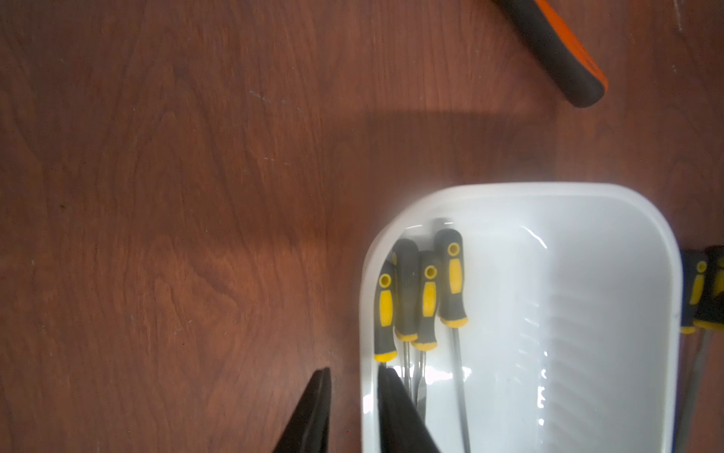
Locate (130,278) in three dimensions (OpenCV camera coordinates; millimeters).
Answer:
(-140, 29, 155)

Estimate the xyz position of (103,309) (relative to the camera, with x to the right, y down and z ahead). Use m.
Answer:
(-0.155, 0.046, 0.154)

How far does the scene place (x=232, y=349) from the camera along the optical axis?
0.165 metres

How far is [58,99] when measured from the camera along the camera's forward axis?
0.473ft

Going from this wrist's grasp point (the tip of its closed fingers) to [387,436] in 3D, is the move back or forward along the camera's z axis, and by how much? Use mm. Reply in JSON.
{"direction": "back", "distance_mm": 28}

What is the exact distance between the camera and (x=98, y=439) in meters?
0.158

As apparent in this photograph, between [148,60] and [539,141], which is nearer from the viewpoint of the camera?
[148,60]

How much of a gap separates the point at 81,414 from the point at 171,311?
8.0 centimetres

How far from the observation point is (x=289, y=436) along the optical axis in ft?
0.200

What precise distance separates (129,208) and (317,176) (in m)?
0.114

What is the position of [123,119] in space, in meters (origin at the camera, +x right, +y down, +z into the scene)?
(-0.139, -0.060, 0.149)

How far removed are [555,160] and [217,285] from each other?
0.817ft

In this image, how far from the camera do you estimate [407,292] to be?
0.160 meters

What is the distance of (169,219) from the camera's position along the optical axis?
0.156m

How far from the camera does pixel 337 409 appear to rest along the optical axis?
0.177 meters

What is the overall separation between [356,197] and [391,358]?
0.101 m

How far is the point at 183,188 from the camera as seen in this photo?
0.510 ft

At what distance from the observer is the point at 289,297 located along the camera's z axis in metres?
0.168

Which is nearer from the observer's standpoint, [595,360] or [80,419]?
[80,419]

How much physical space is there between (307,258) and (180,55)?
13.7 centimetres

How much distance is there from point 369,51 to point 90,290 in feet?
0.726

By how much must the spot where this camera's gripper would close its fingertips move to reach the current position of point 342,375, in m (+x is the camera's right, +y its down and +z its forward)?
(-0.011, 0.045, 0.081)

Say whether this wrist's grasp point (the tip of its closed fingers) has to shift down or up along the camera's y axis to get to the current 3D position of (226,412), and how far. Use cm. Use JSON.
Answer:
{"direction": "down", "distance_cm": 6.4}

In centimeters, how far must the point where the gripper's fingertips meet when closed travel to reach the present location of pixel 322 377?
1.6
